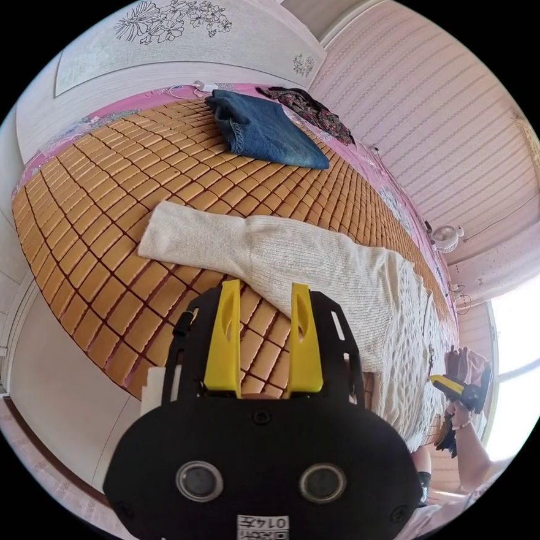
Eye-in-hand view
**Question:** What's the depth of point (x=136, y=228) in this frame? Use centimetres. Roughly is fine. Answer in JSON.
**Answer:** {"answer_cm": 16}

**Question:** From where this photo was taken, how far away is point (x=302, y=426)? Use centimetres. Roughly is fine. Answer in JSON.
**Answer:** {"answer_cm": 4}

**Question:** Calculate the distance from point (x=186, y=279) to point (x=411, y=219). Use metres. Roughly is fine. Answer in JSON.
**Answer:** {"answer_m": 1.30}

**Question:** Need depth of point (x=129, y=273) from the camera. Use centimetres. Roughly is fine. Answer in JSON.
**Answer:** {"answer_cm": 14}

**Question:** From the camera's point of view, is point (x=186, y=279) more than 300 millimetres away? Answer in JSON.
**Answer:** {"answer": false}

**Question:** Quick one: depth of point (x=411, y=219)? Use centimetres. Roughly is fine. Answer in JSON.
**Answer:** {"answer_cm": 89}

